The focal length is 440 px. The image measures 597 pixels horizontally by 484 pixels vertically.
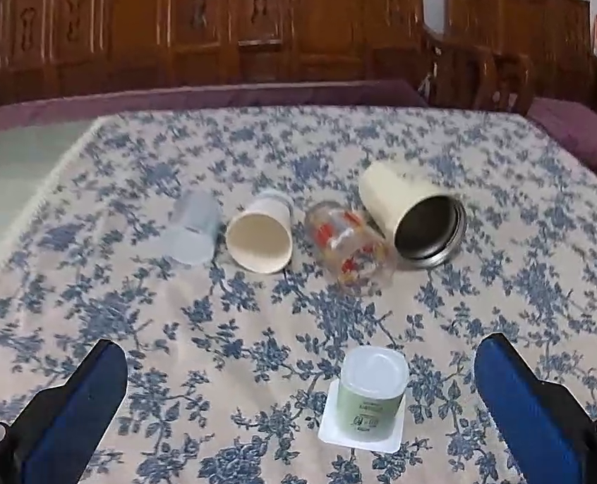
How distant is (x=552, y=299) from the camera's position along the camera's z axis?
433 millimetres

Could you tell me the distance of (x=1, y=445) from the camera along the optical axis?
0.066 metres

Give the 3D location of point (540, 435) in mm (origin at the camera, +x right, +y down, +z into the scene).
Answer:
(54, 44, 79)

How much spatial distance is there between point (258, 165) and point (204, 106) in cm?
69.9

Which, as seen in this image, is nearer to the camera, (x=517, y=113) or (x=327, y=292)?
(x=327, y=292)

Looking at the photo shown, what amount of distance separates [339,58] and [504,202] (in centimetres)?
105.7

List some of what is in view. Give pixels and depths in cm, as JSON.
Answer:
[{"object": "green cup", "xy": [371, 391], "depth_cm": 27.8}]

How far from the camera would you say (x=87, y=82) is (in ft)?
4.782

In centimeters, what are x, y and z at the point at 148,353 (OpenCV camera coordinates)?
(-13.6, 10.3, 37.2)

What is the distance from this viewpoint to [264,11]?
1.395 m

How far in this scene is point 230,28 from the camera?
4.637 ft

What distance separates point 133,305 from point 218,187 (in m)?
0.259

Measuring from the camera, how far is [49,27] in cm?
136.3

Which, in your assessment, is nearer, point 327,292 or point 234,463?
point 234,463

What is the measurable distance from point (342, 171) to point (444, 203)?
0.746ft

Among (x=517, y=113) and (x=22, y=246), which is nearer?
(x=22, y=246)

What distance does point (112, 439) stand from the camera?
11.70 inches

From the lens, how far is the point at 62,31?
1.374 meters
